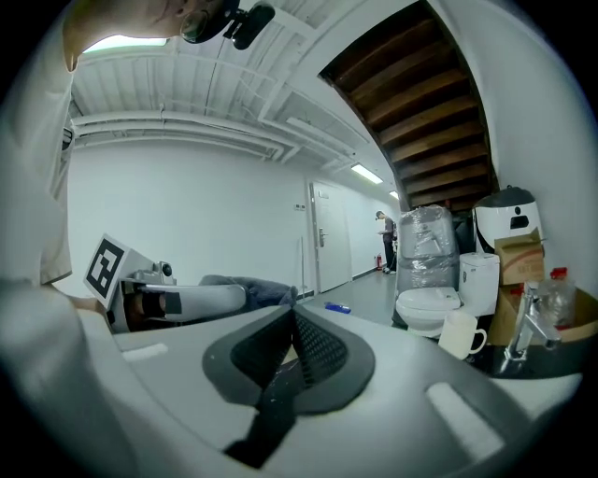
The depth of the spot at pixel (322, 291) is 2.3 meters.
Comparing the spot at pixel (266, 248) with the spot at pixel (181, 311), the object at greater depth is the spot at pixel (266, 248).
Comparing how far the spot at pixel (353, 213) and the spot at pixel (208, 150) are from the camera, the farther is the spot at pixel (353, 213).
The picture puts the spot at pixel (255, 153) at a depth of 1.8 meters.
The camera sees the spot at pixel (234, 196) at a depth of 1.7 meters.
